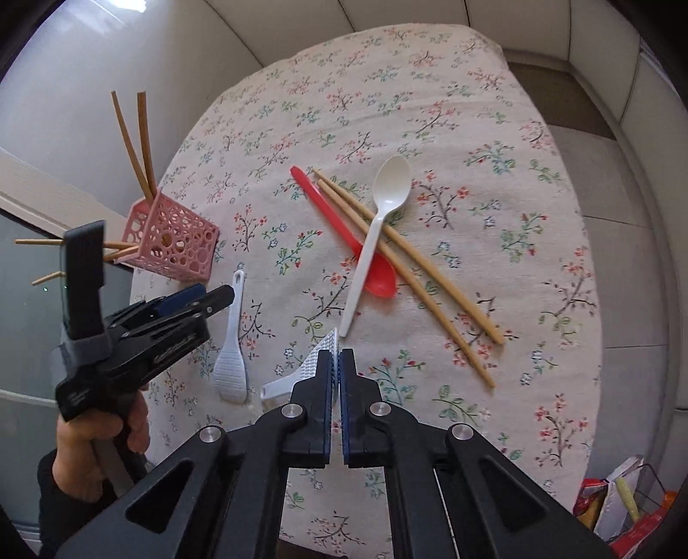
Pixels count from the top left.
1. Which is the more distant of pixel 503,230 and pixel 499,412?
Pixel 503,230.
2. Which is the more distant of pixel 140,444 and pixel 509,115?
Pixel 509,115.
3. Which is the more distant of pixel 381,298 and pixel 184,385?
Pixel 184,385.
